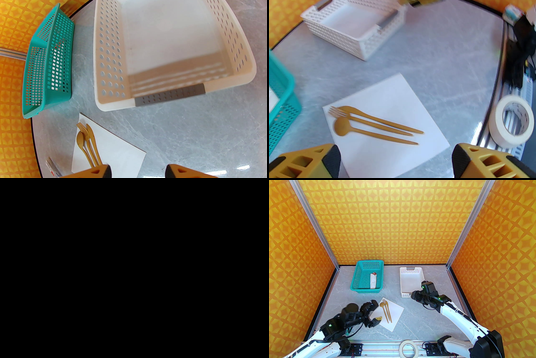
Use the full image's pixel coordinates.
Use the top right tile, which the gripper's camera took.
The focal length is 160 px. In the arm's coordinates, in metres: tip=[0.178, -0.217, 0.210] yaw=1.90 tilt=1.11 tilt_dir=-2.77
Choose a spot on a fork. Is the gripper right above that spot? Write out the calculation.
Fork: pixel (348, 116)
Spot straight below the gripper: (395, 161)
Gap right in the image ≈ -0.095 m
Gap up in the image ≈ 0.096 m
Image right, in the arm's axes = (cos(yaw), sin(yaw)) = (cos(1.90), sin(1.90)) = (-0.323, 0.946)
Image up, in the arm's axes = (-sin(yaw), cos(yaw)) = (-0.946, -0.323)
Move = gap right × image right + gap up × image up = -0.095 × (-0.323, 0.946) + 0.096 × (-0.946, -0.323) = (-0.060, -0.121) m
New position = tip + move = (0.178, -0.217) + (-0.060, -0.121) = (0.118, -0.338) m
Length of the move = √((-0.060)² + (-0.121)²) = 0.135 m
Lined up (within 0.02 m)? 0.135 ≥ 0.02, so no
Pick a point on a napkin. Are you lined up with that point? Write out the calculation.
Napkin: pixel (391, 96)
Spot straight below the gripper: (395, 161)
Gap right in the image ≈ -0.003 m
Gap up in the image ≈ 0.139 m
Image right, in the arm's axes = (cos(yaw), sin(yaw)) = (cos(1.90), sin(1.90)) = (-0.323, 0.946)
Image up, in the arm's axes = (-sin(yaw), cos(yaw)) = (-0.946, -0.323)
Move = gap right × image right + gap up × image up = -0.003 × (-0.323, 0.946) + 0.139 × (-0.946, -0.323) = (-0.131, -0.048) m
New position = tip + move = (0.178, -0.217) + (-0.131, -0.048) = (0.047, -0.265) m
Length of the move = √((-0.131)² + (-0.048)²) = 0.140 m
Lined up (within 0.02 m)? 0.140 ≥ 0.02, so no
